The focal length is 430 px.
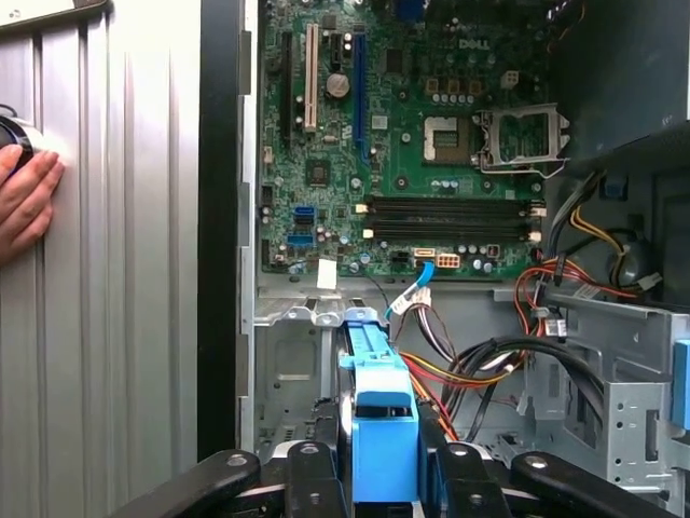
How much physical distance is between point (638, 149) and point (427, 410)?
25.6cm

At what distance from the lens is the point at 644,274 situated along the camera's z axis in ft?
1.219

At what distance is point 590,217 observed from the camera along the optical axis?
0.382 metres

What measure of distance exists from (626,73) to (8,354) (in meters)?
0.534

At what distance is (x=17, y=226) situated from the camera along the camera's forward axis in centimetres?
34.7

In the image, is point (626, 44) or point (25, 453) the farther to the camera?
point (25, 453)

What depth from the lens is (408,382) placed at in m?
0.143

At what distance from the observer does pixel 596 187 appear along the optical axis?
356 mm

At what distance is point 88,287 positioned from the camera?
1.235 feet

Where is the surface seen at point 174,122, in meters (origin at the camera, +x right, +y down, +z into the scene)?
(-0.151, -0.125, 0.375)

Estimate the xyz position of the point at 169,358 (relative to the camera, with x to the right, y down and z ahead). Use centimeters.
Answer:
(-15.6, 8.4, 37.9)

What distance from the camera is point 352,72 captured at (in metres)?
0.361

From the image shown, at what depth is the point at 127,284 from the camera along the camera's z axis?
14.84 inches

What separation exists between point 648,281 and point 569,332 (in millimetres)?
109

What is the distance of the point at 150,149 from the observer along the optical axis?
375 millimetres

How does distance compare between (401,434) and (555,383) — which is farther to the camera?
(555,383)

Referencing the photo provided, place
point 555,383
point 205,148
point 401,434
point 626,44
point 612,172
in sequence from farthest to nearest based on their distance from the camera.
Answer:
point 612,172 > point 555,383 > point 626,44 > point 205,148 > point 401,434

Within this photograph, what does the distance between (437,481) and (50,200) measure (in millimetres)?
396

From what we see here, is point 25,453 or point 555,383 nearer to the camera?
point 555,383

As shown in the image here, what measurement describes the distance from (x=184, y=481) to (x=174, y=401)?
1.034 ft

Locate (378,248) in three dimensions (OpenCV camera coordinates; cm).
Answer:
(2.9, -1.3, 36.5)

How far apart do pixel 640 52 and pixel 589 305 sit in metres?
0.165

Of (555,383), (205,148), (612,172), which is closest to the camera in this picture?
(205,148)
